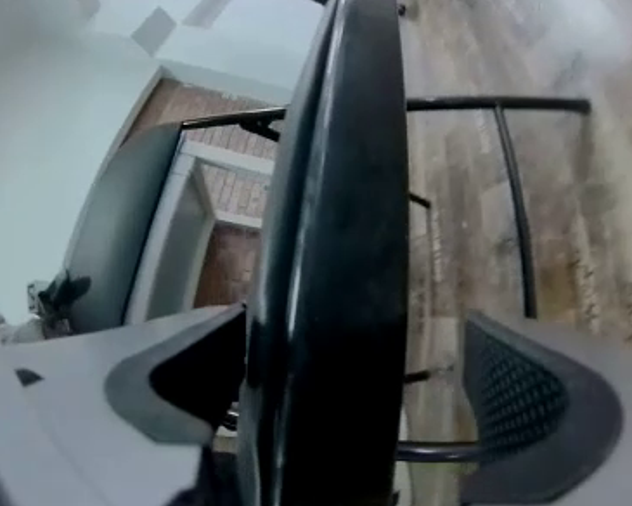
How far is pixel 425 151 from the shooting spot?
712mm

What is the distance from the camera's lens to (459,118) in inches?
21.74

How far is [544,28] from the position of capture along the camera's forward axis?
0.271 m

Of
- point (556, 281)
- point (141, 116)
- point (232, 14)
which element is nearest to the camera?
point (556, 281)

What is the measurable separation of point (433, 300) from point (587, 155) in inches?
17.78

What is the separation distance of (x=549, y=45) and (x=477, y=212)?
0.377 metres

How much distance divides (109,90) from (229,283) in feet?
5.052

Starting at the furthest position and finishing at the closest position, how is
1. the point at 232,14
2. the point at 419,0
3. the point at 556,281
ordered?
the point at 232,14 > the point at 419,0 > the point at 556,281

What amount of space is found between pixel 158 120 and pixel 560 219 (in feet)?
6.963

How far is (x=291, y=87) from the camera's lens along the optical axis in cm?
163.0

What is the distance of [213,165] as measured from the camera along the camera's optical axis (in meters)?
0.814

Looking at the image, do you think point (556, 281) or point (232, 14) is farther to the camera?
point (232, 14)

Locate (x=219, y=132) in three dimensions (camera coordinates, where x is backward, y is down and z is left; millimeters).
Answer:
(-1653, -802, 698)

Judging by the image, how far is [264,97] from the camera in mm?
1740

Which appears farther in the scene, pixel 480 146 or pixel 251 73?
pixel 251 73

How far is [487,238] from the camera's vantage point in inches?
18.26

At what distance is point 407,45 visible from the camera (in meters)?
0.872

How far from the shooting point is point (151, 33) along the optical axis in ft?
4.352

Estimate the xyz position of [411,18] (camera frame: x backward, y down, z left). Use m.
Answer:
(-0.842, -1.068, -0.431)

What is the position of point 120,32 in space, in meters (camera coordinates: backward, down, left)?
(-1.186, -1.387, 1.435)

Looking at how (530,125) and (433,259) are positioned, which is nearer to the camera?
(530,125)

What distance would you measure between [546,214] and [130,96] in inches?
85.58

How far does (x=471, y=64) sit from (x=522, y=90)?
0.727 feet
